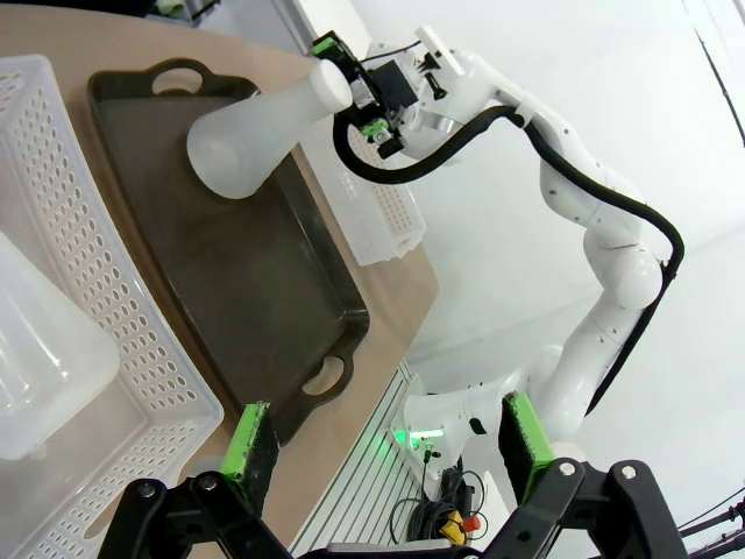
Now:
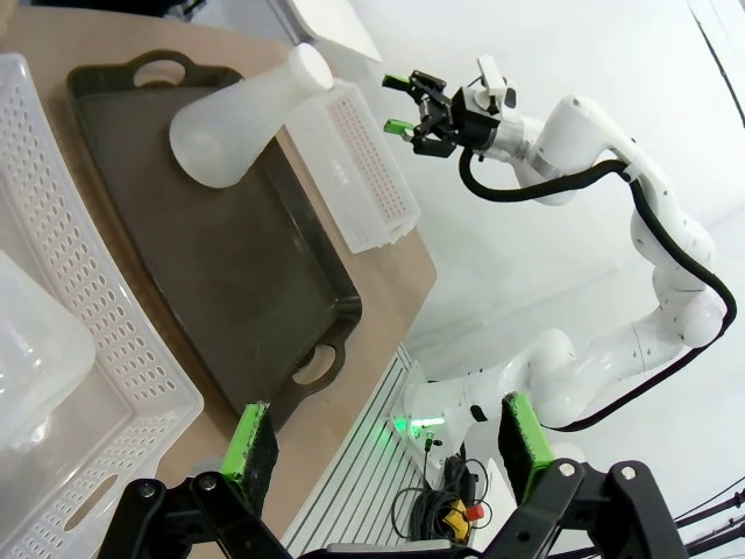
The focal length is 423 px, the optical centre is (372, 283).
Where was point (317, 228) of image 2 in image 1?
[327, 241]
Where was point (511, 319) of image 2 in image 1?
[510, 333]
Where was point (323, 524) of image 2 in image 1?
[323, 533]
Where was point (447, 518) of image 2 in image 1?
[444, 529]
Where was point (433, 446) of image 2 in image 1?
[432, 458]
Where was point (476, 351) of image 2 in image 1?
[474, 364]
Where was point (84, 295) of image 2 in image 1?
[104, 303]
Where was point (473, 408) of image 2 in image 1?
[472, 420]
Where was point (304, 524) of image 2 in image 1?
[306, 532]
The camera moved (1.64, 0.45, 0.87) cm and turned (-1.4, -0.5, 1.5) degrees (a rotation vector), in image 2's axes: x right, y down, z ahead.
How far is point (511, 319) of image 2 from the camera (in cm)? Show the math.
Same point in image 1: (510, 333)
Lens distortion: small
Corrected for the turn = (510, 333) rotated by (1.4, 0.5, -1.5) degrees = (515, 319)
Disparity in x = 515 − 511 = 4 px, too small to triangulate
Depth by eye ≈ 169.9 cm
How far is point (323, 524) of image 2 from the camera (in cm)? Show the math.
Same point in image 1: (323, 533)
Lens distortion: too large to triangulate
Depth by eye ≈ 61.0 cm
